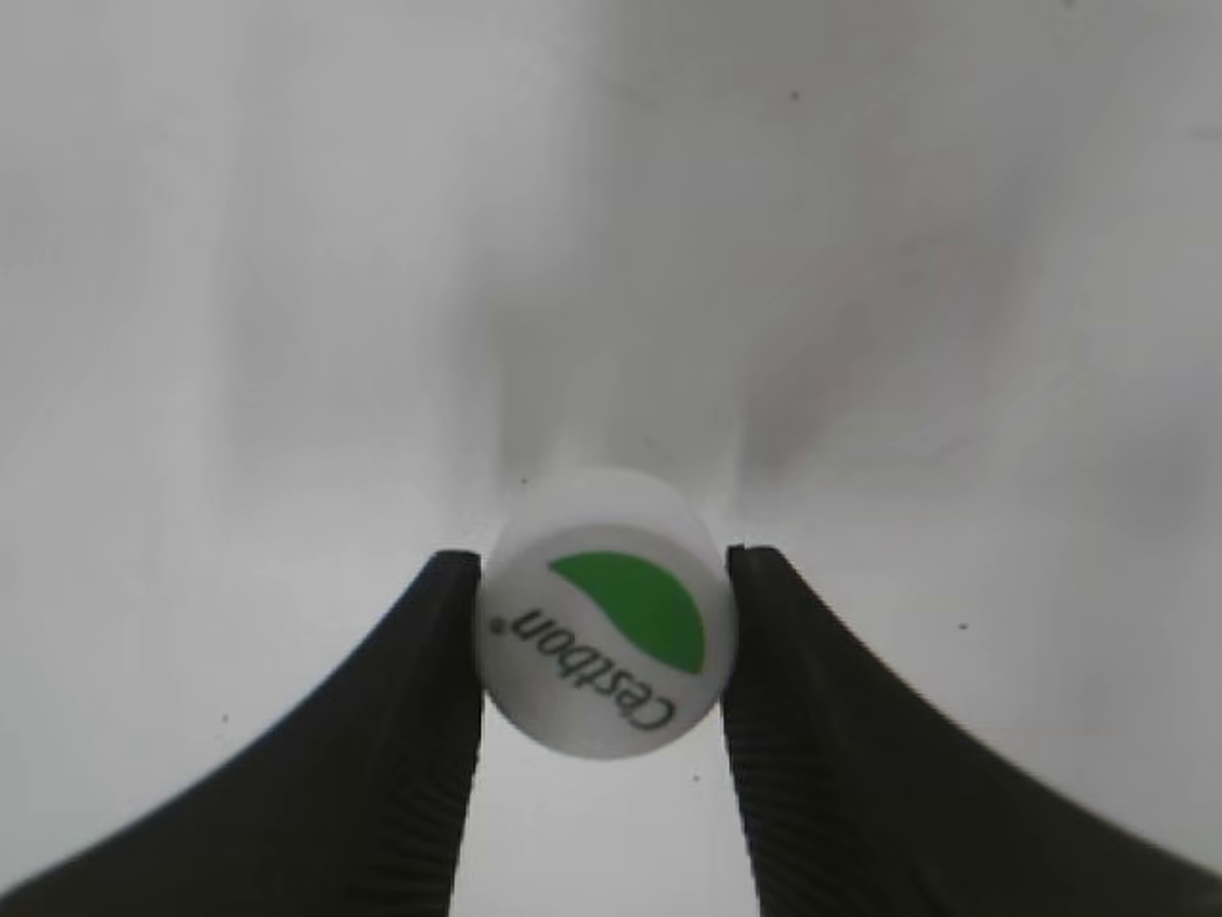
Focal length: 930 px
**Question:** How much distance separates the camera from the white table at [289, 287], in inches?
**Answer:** 5.3 inches.

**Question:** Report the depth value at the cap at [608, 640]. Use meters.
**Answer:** 0.105 meters.

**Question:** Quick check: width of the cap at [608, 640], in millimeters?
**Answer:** 29 millimeters.

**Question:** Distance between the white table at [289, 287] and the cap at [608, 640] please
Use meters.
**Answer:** 0.070 meters.

